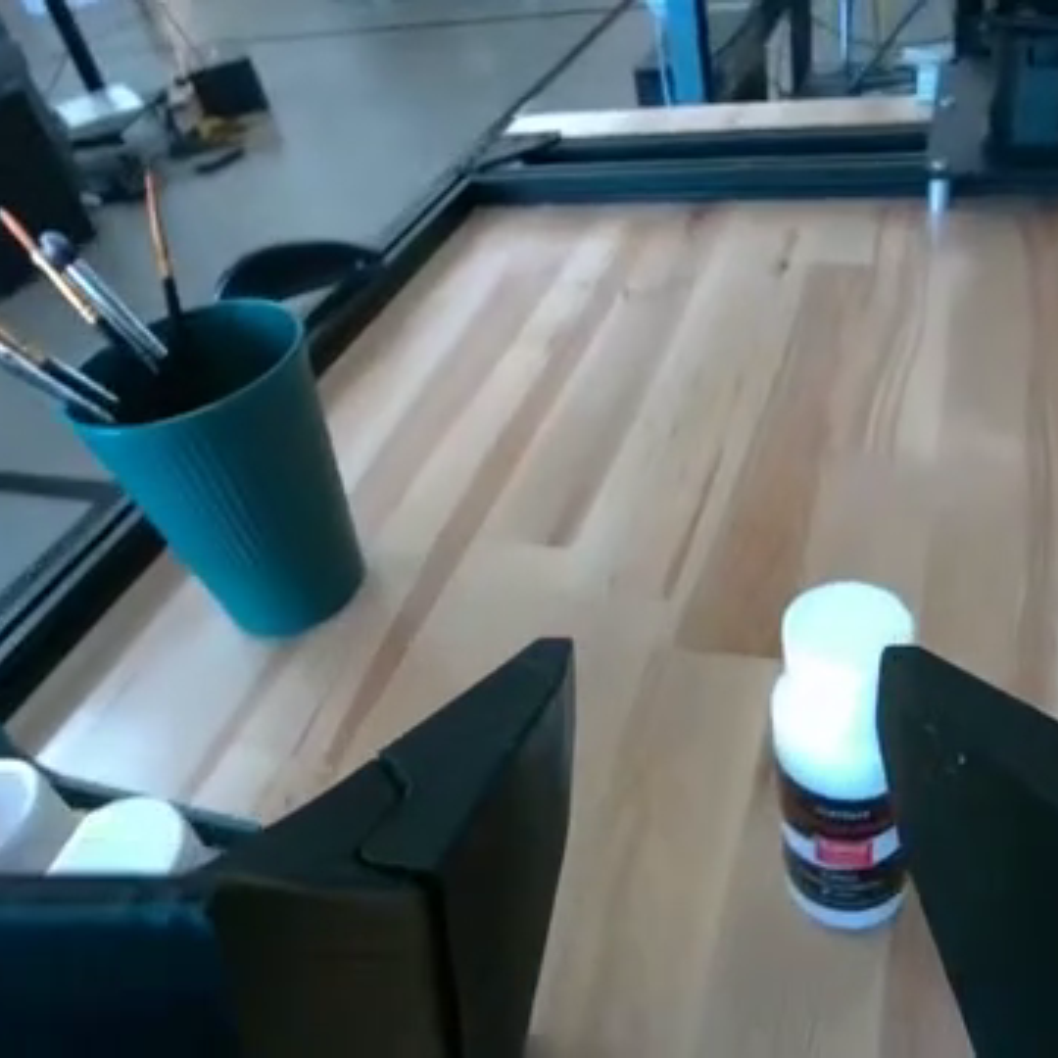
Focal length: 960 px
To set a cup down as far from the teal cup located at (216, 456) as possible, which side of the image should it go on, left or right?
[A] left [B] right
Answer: [B] right
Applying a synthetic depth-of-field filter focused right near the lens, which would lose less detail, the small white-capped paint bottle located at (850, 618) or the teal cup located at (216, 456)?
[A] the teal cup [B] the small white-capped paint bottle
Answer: [B] the small white-capped paint bottle
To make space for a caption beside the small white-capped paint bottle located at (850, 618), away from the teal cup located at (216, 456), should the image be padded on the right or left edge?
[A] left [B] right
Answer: [B] right
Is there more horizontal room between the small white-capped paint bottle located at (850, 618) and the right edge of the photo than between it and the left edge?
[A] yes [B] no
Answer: [B] no
